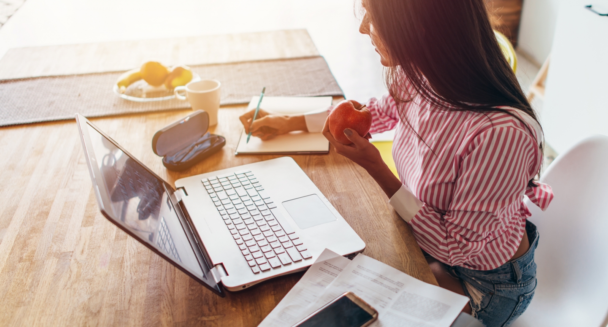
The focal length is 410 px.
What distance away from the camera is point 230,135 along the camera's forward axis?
45.9 inches

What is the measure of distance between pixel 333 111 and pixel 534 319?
0.65m

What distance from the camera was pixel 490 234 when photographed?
2.66 ft

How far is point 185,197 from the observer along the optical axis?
88 centimetres

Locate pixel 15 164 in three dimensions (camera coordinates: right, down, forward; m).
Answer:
(-0.74, 0.00, 1.05)

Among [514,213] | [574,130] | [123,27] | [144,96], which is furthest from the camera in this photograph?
[123,27]

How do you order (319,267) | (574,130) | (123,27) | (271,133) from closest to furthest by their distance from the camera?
(319,267), (271,133), (574,130), (123,27)

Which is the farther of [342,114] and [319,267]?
[342,114]

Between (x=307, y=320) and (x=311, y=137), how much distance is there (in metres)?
0.62

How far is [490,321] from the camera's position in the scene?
0.89m

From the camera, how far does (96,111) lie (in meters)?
1.28

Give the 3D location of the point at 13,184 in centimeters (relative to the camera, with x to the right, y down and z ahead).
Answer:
(-69, 5, 97)

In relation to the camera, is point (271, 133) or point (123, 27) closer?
point (271, 133)

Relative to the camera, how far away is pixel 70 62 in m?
1.62

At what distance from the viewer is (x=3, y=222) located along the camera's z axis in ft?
2.79

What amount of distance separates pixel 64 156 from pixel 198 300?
0.67 metres

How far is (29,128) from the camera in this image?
3.97 ft

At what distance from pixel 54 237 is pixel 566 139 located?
238 cm

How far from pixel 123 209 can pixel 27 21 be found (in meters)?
3.16

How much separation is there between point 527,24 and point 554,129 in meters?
1.75

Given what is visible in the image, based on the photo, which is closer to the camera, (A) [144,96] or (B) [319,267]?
(B) [319,267]

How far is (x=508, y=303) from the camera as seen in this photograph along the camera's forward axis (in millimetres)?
873

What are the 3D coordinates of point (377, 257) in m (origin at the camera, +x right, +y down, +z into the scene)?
(0.13, 0.17, 0.73)
